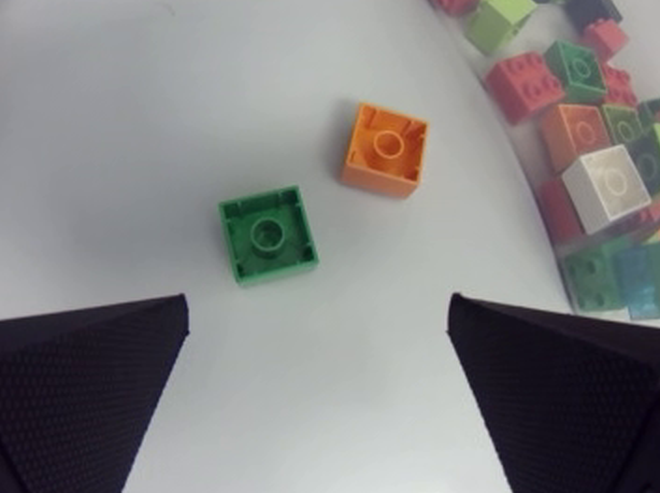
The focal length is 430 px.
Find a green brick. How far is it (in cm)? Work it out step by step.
Pixel: (268, 230)
Edge pixels: (229, 245), (307, 225)
Size in pixels = sqrt((307 - 229)**2 + (245 - 225)**2) = 81 px
Physical size ~ 3.3 cm
Distance = focal length * physical size / size in pixels = 430 * 3.3 / 81 = 17.5 cm
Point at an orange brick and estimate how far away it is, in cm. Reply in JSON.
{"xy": [384, 159], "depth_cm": 17.7}
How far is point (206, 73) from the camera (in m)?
0.203
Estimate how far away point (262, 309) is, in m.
0.170
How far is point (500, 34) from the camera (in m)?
0.185
